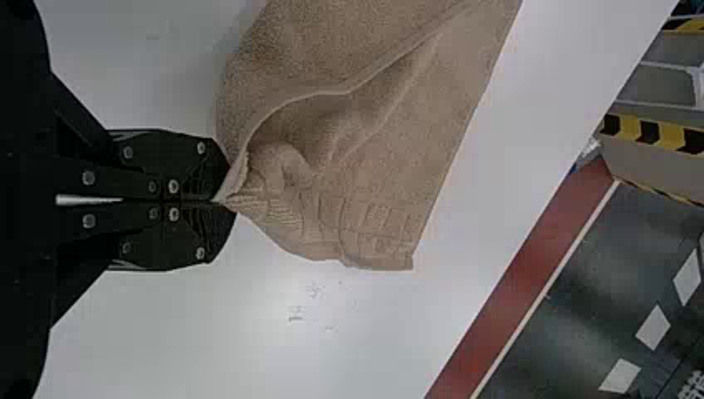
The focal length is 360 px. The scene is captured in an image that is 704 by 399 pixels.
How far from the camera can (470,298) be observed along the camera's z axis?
0.527m

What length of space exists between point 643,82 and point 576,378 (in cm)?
380.8

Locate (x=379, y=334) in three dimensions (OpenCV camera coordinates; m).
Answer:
(0.027, 0.169, 0.444)

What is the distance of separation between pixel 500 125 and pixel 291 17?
0.274m

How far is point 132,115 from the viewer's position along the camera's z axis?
222mm

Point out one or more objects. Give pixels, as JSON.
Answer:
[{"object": "ribbed band", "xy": [366, 218]}]

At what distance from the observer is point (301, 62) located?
0.259 metres

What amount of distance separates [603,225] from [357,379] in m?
3.191

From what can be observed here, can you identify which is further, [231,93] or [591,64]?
[591,64]

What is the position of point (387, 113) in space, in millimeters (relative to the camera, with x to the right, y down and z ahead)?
(26, -73, 312)

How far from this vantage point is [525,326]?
2.837 metres

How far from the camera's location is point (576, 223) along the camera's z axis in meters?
2.616

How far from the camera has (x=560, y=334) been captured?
11.021ft

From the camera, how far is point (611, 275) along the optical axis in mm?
3540

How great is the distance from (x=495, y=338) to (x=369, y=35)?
276.6cm

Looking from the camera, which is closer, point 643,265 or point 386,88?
point 386,88

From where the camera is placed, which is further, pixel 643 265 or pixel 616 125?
pixel 643 265

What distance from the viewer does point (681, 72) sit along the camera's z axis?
1.809 metres
